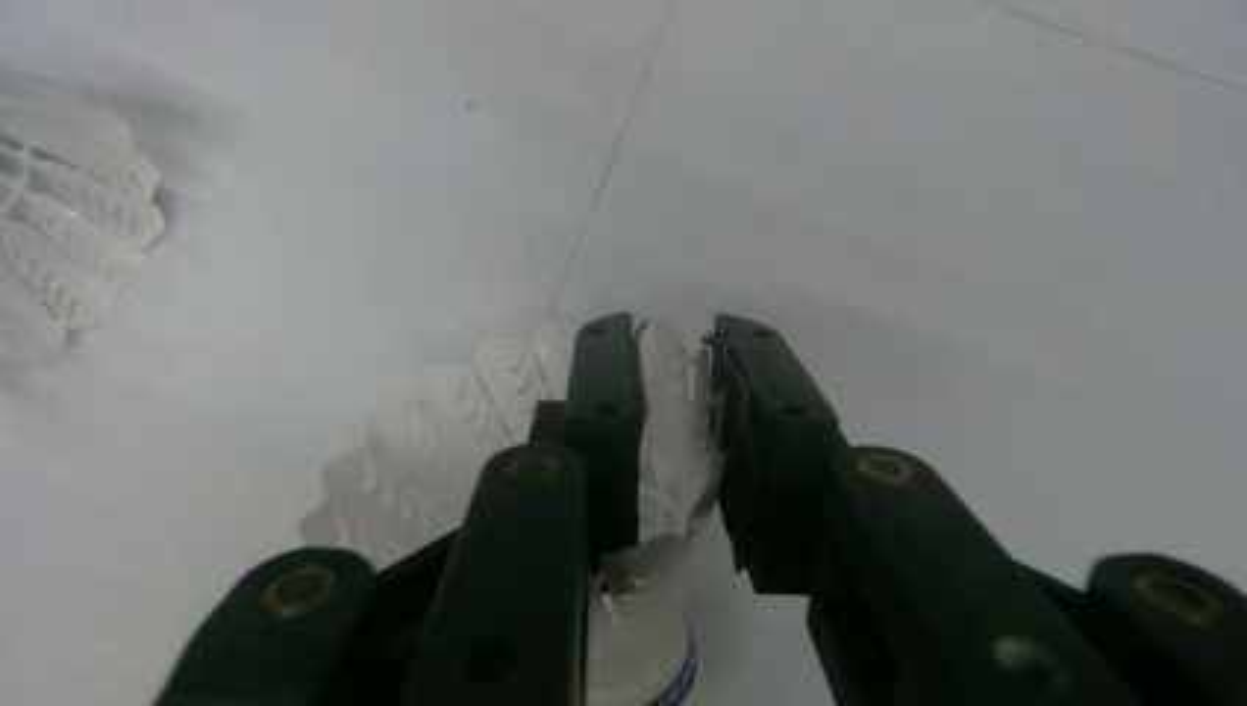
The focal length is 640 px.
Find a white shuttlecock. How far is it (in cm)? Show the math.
Location: (80, 213)
Edge pixels: (82, 101), (82, 327)
Size in the image = 327 - 101 = 226 px
Real size: about 5.1 cm
Depth = focal length * real size / size in the image = 640 * 5.1 / 226 = 14.4 cm
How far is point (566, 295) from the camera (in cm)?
14.4
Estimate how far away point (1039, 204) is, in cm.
14.1
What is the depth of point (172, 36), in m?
0.149
